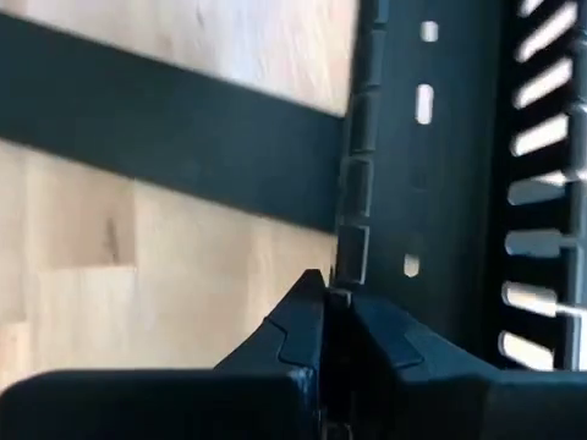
Of the surface at [377, 347] and the surface at [107, 346], the shallower in depth is the surface at [377, 347].
Looking through the camera, the surface at [146, 39] is about 0.175 meters away.
Measured in 3D, the distance from the surface at [114, 340] to the surface at [107, 346] is 0.004 meters.
From where the picture was taken, the surface at [283, 238] is about 0.174 meters away.
The z-distance from the camera to the surface at [114, 340] is 0.164 meters.
The distance between the lens and the surface at [207, 110] is 0.174 meters.
